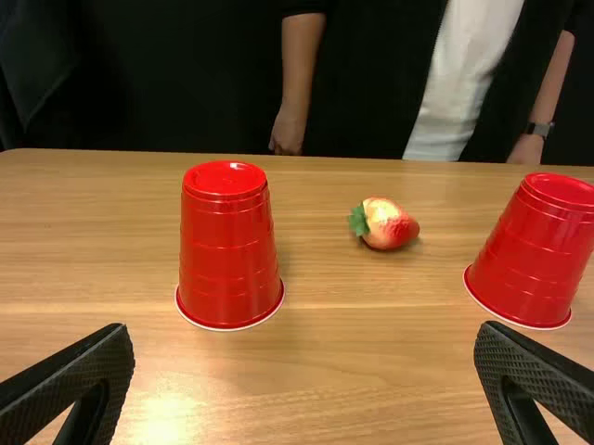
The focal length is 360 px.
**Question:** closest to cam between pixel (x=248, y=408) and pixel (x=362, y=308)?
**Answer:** pixel (x=248, y=408)

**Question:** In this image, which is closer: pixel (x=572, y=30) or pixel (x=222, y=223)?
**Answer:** pixel (x=222, y=223)

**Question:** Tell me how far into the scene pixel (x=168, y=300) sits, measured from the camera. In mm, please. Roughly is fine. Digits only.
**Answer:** 311

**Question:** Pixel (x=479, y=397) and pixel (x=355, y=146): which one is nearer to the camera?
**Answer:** pixel (x=479, y=397)

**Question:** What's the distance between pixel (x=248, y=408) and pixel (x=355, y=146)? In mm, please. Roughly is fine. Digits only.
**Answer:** 520

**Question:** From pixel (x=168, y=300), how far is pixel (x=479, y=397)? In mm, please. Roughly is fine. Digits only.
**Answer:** 252

